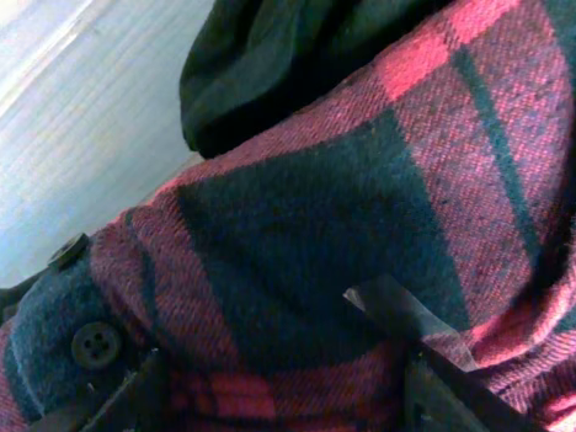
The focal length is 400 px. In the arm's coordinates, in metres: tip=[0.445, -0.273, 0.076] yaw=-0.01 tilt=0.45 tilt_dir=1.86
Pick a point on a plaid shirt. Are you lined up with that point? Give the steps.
Plaid shirt: at (373, 211)
Going straight down, the gripper lands at: (272, 363)
Gap right in the picture ≈ 0.022 m
Gap up in the picture ≈ 0.037 m
Picture right, in the arm's axes = (cos(yaw), sin(yaw)) = (cos(-0.01), sin(-0.01)) = (1.000, -0.010)
Picture up, in the arm's axes = (-sin(yaw), cos(yaw)) = (0.010, 1.000)
Move = gap right × picture right + gap up × picture up = 0.022 × (1.000, -0.010) + 0.037 × (0.010, 1.000) = (0.022, 0.037) m
Target = tip + move = (0.445, -0.273) + (0.022, 0.037) = (0.467, -0.236) m
Length of the move = √(0.022² + 0.037²) = 0.043 m
Lined up (within 0.02 m)? 0.043 ≥ 0.02, so no
